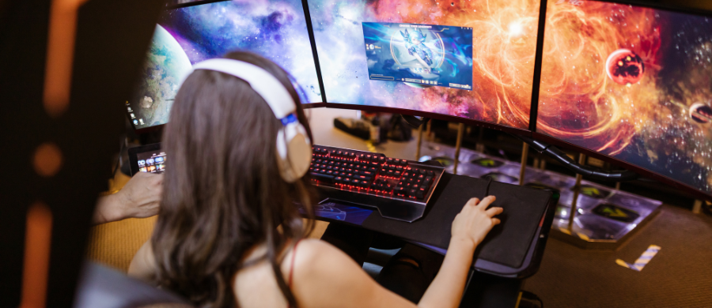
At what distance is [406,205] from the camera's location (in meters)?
0.95

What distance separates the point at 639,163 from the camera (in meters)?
0.92

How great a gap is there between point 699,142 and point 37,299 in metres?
0.99

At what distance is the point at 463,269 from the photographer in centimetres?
75

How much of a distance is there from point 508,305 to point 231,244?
569mm

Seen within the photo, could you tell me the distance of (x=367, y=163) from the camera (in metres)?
1.09

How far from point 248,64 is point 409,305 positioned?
0.43 meters

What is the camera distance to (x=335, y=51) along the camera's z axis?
1275 millimetres

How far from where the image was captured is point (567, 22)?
0.93 meters

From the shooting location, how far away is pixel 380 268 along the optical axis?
3.92 ft

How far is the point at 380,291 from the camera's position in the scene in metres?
0.62

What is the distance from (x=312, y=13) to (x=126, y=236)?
765 mm

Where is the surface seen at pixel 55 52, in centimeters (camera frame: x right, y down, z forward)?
(-18, -6, 25)

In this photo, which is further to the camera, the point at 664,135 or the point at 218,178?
the point at 664,135

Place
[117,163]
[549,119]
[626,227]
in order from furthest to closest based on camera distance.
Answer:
[626,227]
[117,163]
[549,119]

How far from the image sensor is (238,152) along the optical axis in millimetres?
566

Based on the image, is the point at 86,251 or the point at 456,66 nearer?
the point at 86,251

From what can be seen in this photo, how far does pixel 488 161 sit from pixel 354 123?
107 centimetres

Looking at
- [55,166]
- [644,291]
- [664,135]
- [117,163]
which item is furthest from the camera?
[644,291]

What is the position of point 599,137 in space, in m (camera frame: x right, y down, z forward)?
(0.56, -0.04, 0.98)

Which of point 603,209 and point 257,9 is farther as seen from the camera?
point 603,209

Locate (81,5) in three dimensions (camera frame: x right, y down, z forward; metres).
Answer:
(-0.16, -0.09, 0.25)

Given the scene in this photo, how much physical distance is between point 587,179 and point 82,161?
108 inches
